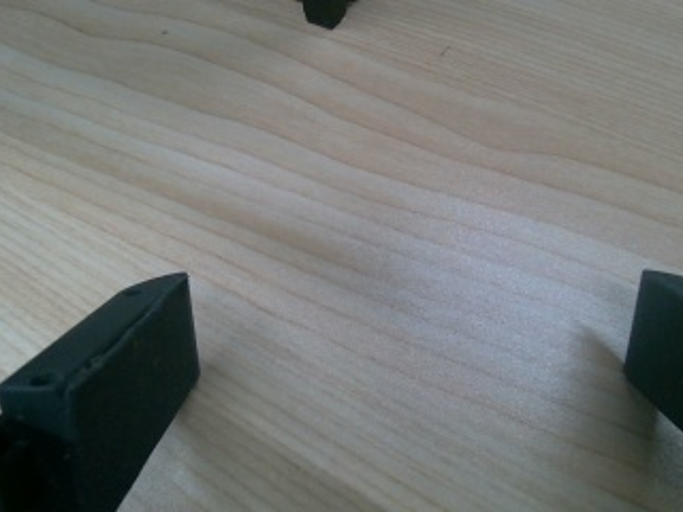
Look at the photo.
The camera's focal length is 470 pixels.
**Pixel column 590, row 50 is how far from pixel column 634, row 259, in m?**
0.075 m

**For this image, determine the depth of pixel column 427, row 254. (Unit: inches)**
4.4 in

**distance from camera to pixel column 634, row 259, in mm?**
107 mm

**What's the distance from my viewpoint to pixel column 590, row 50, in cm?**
14.2 cm

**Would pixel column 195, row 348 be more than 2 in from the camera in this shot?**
Yes

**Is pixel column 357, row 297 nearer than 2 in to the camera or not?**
No

